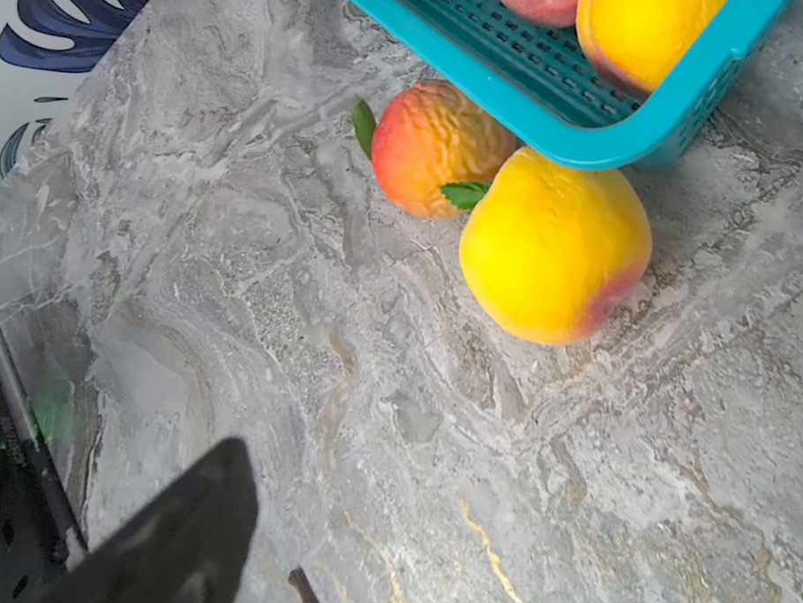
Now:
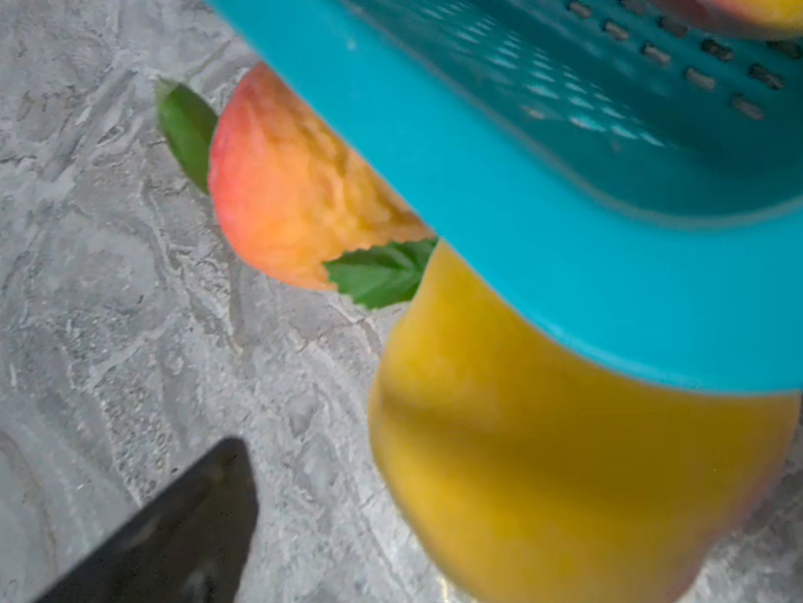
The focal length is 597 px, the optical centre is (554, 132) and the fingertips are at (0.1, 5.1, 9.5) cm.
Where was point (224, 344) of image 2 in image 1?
[338, 264]
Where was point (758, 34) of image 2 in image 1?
[641, 94]
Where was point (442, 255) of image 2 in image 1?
[511, 162]
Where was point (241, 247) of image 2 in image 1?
[392, 182]
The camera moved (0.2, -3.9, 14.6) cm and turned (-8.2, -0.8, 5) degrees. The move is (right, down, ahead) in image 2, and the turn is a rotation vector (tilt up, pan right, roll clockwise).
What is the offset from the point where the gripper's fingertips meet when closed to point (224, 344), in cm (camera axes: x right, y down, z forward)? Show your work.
In image 1: (338, 264)
Lens distortion: small
Corrected for the turn = (338, 264) rotated by (8.2, 0.8, -5) degrees = (360, 194)
Shift in y = 194 - 344 = -150 px
Pixels from centre = 194 - 132 = 62 px
Depth = (focal length · move down - pixels from centre · move ahead) / shift = (597 · (-3.9) - 62 · 14.6) / (-150) = (-2328.3 - 905.2) / (-150) = -3233.5 / (-150) = 21.6 cm
Right of the camera ≈ -11.9 cm
Down from the camera ≈ 7.2 cm
Offset = (right, down, depth) - fingertips = (-11.9, 7.2, 21.6) - (0.1, 5.1, 9.5) = (-12.0, 2.1, 12.1) cm
Would the fingertips close on that exact spot? no
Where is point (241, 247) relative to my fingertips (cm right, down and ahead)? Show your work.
In image 1: (392, 182)
Lens distortion: small
Corrected for the turn = (392, 182) rotated by (8.2, 0.8, -5) degrees = (403, 110)
Shift in x = 403 - 241 = 162 px
Pixels from centre = 403 - 554 = -151 px
Depth = (focal length · move right - pixels from centre · move ahead) / shift = (597 · 0.2 - (-151) · 14.6) / 162 = (119.4 - (-2204.6)) / 162 = 2324 / 162 = 14.3 cm
Right of the camera ≈ -7.5 cm
Down from the camera ≈ 2.6 cm
Offset = (right, down, depth) - fingertips = (-7.5, 2.6, 14.3) - (0.1, 5.1, 9.5) = (-7.6, -2.5, 4.8) cm
Would the fingertips close on that exact spot? no
